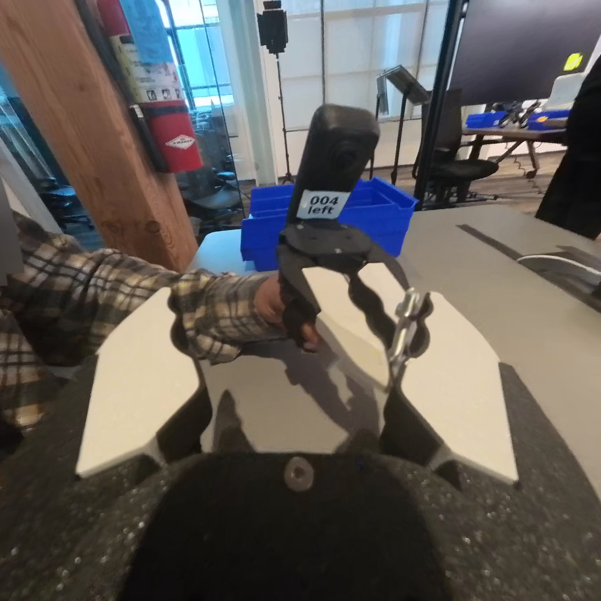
<question>checking depth order, the spot at 195,112 or the spot at 555,409 nearer the camera?</question>
<answer>the spot at 555,409</answer>
<question>From the spot at 195,112, how far is the spot at 264,404?</question>
<answer>4.474 m</answer>
<question>What's the straight distance from the spot at 578,243 over to the spot at 59,152?</question>
<answer>1.041 m</answer>
<question>please estimate depth for the spot at 59,152</question>
<answer>0.538 m</answer>
<question>The spot at 450,141 and the spot at 578,243: which one is nearer to the camera?</question>
<answer>the spot at 578,243</answer>
